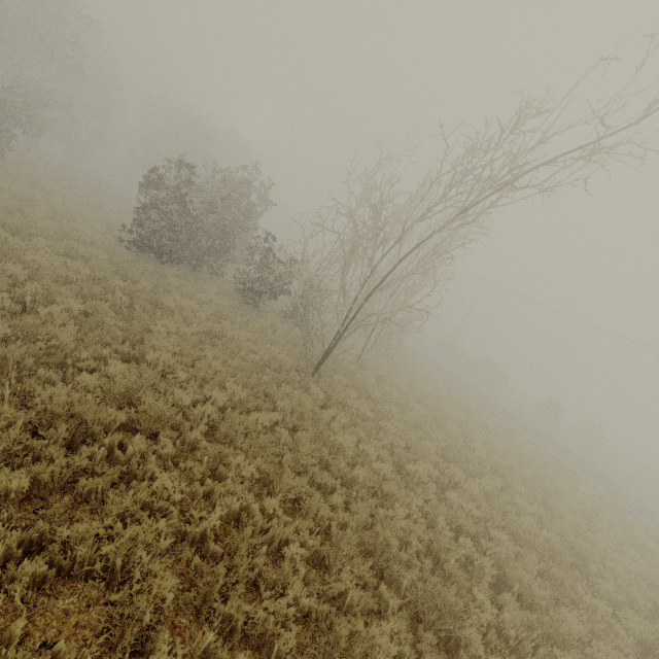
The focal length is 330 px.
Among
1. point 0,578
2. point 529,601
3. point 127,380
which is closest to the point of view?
point 0,578

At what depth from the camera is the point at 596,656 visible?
203 inches

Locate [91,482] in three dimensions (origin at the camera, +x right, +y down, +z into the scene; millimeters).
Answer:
(-3069, 1969, 4242)

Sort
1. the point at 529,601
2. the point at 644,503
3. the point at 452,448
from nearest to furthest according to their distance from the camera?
the point at 529,601, the point at 452,448, the point at 644,503

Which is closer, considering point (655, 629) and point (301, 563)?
point (301, 563)

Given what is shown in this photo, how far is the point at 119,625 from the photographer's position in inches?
119

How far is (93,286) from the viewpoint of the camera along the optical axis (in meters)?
9.31

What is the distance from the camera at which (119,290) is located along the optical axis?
9711mm

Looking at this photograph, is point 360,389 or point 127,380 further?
point 360,389

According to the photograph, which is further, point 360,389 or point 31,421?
point 360,389

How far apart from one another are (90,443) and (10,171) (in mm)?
23308

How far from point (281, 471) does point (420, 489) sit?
417 cm

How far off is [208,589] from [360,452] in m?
5.58

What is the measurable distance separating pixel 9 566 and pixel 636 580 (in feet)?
46.5

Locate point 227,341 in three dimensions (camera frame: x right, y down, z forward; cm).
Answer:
(-337, 39, 1084)

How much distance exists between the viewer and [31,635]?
9.47ft

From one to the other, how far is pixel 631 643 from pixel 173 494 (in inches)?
356

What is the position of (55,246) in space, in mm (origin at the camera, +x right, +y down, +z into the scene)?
(-9356, -2826, 11234)

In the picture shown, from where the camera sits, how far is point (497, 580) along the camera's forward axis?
6.55 meters

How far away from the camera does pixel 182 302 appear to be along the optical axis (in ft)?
38.9

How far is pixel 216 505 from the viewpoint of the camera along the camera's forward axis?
4527 millimetres

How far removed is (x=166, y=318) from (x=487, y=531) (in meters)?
10.3

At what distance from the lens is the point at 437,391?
20.9 metres
